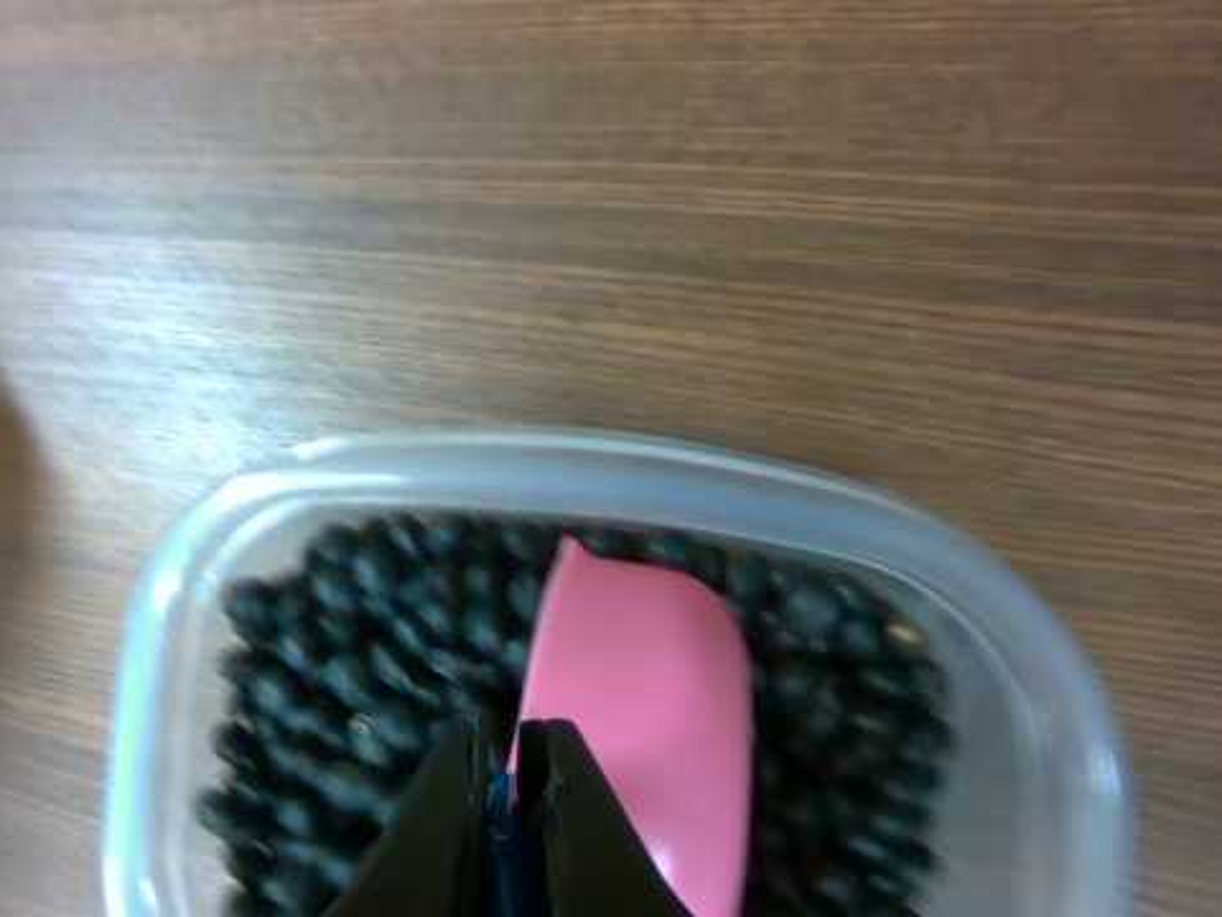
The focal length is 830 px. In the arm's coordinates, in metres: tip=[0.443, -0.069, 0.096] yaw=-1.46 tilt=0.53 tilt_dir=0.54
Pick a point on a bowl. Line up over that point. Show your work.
Bowl: pixel (1034, 826)
Going straight down, the gripper lands at: (621, 624)
Gap right in the image ≈ 0.087 m
Gap up in the image ≈ -0.038 m
Image right, in the arm's axes = (cos(yaw), sin(yaw)) = (cos(-1.46), sin(-1.46)) = (0.111, -0.994)
Image up, in the arm's axes = (-sin(yaw), cos(yaw)) = (0.994, 0.111)
Move = gap right × image right + gap up × image up = 0.087 × (0.111, -0.994) + (-0.038) × (0.994, 0.111) = (-0.028, -0.091) m
New position = tip + move = (0.443, -0.069) + (-0.028, -0.091) = (0.415, -0.160) m
Length of the move = √((-0.028)² + (-0.091)²) = 0.095 m
Already lined up (within 0.02 m)? 0.095 ≥ 0.02, so no
